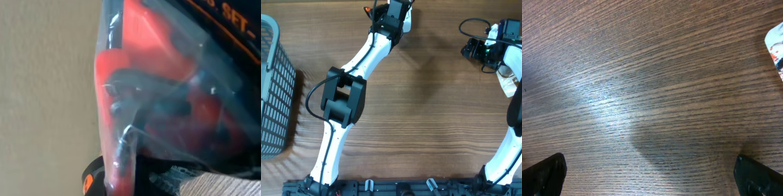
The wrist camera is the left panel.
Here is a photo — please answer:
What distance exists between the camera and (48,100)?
301 millimetres

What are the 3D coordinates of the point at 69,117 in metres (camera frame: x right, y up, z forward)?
(-0.074, -0.023, 0.342)

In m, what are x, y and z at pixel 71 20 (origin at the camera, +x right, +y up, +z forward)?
(-0.050, 0.067, 0.241)

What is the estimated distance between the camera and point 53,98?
0.994 ft

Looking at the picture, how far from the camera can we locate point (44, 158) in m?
0.38

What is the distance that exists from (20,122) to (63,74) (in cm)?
7.4

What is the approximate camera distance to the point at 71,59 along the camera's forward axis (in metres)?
0.28

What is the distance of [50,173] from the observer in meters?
0.42

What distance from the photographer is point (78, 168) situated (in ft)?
1.48

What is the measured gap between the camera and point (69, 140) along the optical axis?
1.249 feet

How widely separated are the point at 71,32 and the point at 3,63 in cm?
6.4

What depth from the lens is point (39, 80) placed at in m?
0.28

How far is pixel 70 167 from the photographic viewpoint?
43.6cm

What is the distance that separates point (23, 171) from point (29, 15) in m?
0.24

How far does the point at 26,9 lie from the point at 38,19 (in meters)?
0.01

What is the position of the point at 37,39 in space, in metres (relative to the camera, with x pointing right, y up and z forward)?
(-0.080, 0.050, 0.238)

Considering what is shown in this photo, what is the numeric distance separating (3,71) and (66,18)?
7.3 centimetres
